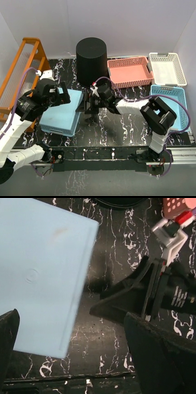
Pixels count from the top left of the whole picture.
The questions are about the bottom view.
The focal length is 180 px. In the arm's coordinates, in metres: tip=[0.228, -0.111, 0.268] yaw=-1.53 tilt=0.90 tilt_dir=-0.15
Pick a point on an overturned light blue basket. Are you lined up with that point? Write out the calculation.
Overturned light blue basket: pixel (27, 269)
Where the gripper would land if lowered vertically: (50, 304)
Gap right in the picture: about -0.041 m
Gap up in the picture: about 0.062 m
Picture right, in the arm's axes = (cos(yaw), sin(yaw)) = (cos(-1.53), sin(-1.53)) = (0.041, -0.999)
Picture up, in the arm's axes = (-sin(yaw), cos(yaw)) = (0.999, 0.041)
Move = gap right * picture right + gap up * picture up = -0.041 * (0.041, -0.999) + 0.062 * (0.999, 0.041) = (0.060, 0.044) m
Target = tip + move = (0.228, -0.111) + (0.060, 0.044) = (0.288, -0.067) m
Distance to move = sqrt(0.060^2 + 0.044^2) = 0.074 m
Lined up (within 0.02 m)? 0.074 >= 0.02, so no
